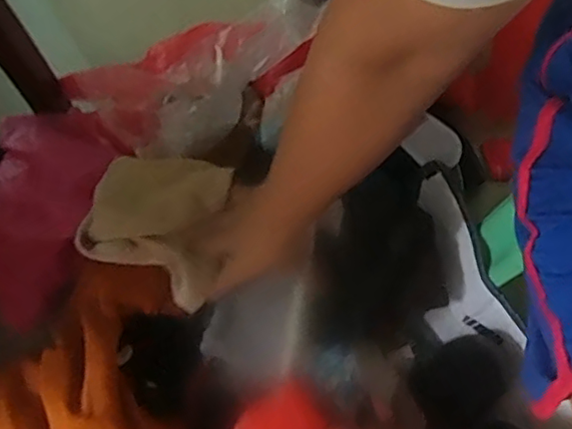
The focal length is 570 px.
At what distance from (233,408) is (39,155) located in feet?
1.161

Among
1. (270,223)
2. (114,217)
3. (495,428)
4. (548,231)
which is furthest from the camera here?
(114,217)

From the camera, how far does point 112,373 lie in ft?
1.844

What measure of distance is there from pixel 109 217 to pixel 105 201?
0.056 feet

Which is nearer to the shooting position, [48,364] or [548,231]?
[548,231]

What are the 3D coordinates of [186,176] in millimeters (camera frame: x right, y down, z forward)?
(-106, -40, 618)

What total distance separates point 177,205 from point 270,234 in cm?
16.1

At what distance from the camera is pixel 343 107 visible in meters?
0.327

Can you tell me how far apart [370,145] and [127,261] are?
333 millimetres

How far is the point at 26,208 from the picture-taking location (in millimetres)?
626

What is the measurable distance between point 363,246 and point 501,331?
172 millimetres

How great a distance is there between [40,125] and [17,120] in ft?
0.079

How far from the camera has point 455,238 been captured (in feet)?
2.016

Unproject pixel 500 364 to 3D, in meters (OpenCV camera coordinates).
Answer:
(0.228, 0.159, 0.595)

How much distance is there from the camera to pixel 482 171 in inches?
26.87

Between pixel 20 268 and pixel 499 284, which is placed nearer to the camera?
pixel 499 284

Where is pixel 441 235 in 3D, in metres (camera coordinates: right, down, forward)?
(0.172, 0.023, 0.624)

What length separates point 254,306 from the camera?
594 millimetres

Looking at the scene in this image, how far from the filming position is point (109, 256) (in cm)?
60.1

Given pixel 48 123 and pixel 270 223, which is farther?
pixel 48 123

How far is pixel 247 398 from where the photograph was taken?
1.984 feet

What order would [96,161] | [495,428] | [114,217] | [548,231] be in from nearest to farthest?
[548,231] < [495,428] < [114,217] < [96,161]

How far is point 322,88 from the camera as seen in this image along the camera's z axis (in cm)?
32.6
